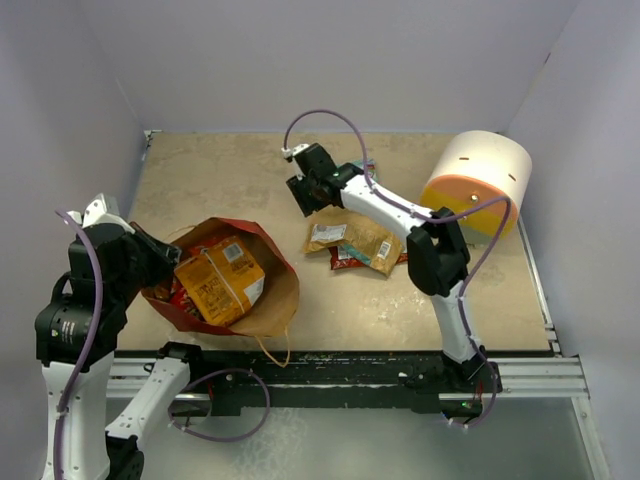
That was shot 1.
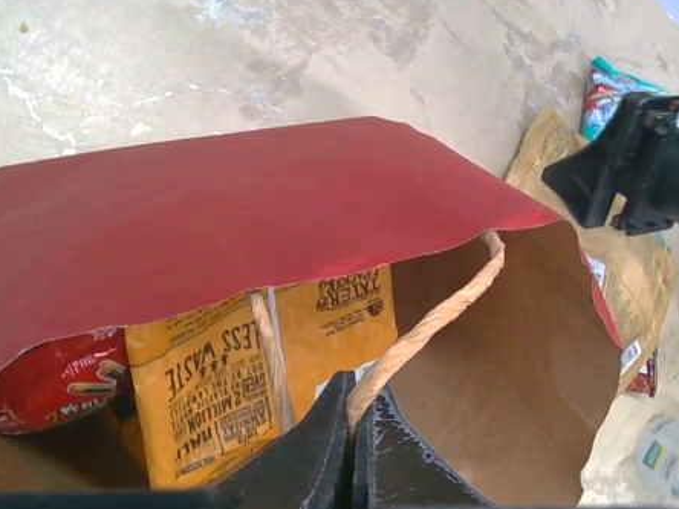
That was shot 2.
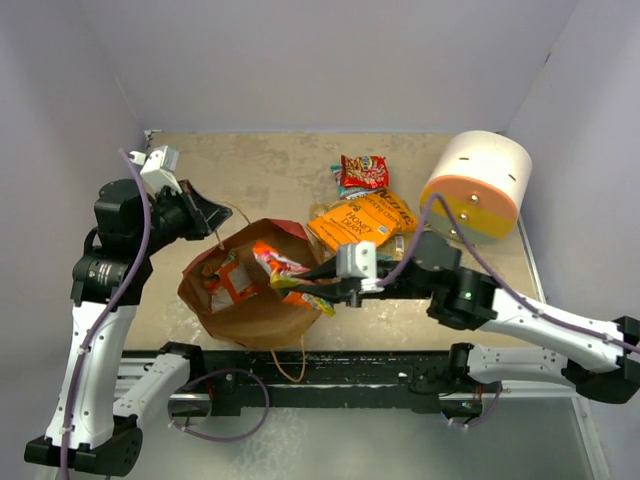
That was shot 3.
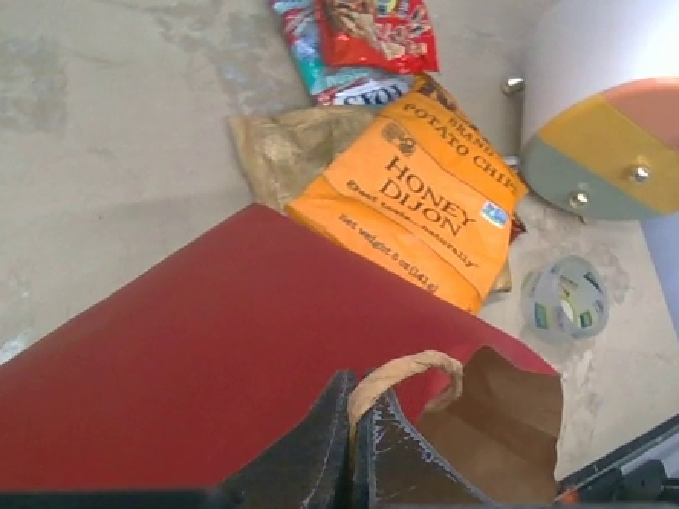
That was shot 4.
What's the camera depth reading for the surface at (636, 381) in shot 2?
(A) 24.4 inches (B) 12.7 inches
(A)
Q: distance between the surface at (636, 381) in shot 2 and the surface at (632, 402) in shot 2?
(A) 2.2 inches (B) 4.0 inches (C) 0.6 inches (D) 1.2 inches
(D)
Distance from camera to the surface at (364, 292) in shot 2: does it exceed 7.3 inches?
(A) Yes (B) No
(A)
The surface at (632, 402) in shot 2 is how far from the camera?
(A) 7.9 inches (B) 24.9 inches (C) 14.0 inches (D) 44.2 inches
(B)
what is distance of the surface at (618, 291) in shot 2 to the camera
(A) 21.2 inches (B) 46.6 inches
(A)
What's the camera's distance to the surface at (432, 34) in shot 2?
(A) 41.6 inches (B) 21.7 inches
(B)
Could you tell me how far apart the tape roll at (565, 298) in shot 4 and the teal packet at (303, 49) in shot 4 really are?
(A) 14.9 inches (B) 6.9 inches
(A)
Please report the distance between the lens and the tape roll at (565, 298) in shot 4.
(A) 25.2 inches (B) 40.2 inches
(A)
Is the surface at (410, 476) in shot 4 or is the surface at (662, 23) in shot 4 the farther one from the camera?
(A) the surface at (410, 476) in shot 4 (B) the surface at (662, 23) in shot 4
(B)
